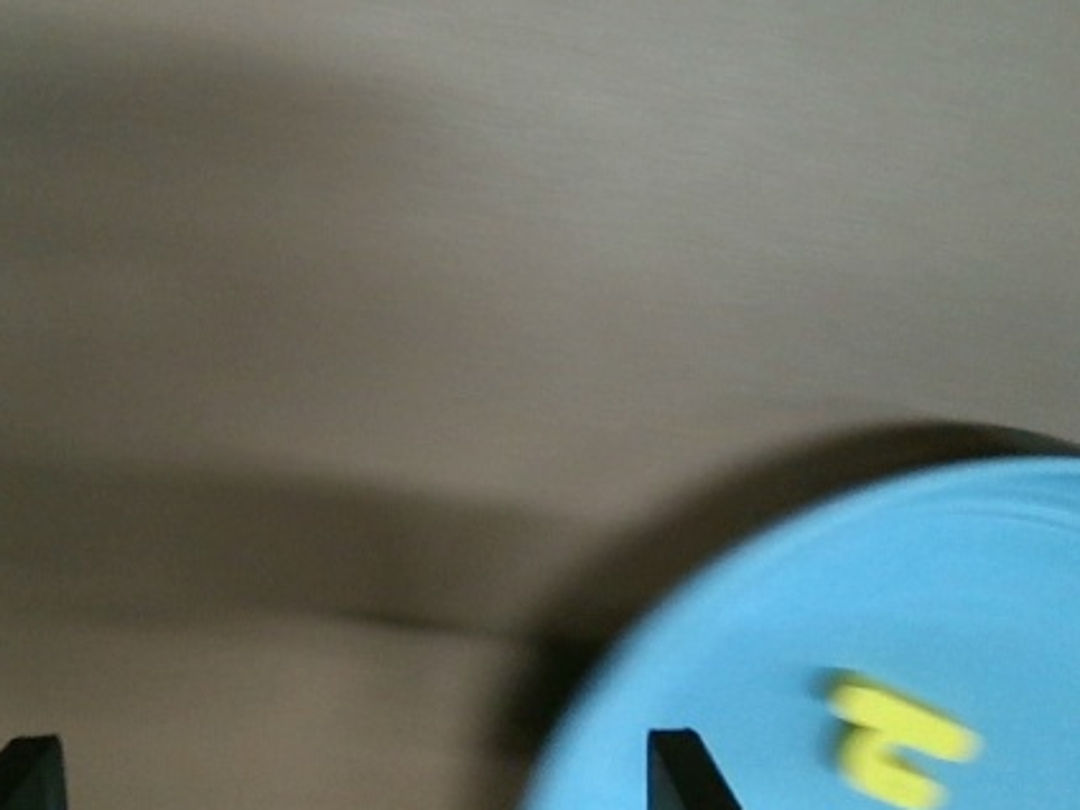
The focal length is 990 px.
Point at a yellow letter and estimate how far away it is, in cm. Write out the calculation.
Location: (895, 739)
Edges: (861, 793), (909, 697)
Size in the image = sqrt((909 - 861)^2 + (793 - 697)^2) = 107 px
Physical size ≈ 2.4 cm
Depth = focal length * physical size / size in the image = 990 * 2.4 / 107 = 22.2 cm
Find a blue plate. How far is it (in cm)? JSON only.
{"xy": [1030, 640], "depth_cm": 21.8}
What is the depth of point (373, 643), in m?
0.214
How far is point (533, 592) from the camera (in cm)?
21.3
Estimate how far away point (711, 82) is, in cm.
18.7
